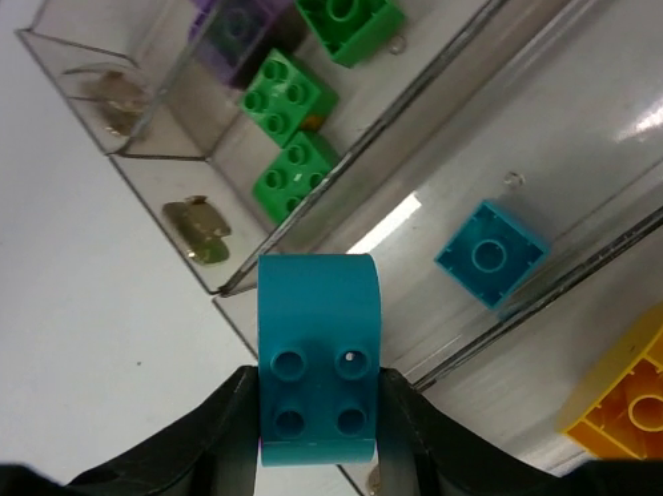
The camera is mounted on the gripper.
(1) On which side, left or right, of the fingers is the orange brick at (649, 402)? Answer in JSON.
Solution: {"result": "right"}
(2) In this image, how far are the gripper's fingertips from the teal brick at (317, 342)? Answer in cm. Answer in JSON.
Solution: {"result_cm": 1.8}
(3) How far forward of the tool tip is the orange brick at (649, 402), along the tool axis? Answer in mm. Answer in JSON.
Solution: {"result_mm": 10}
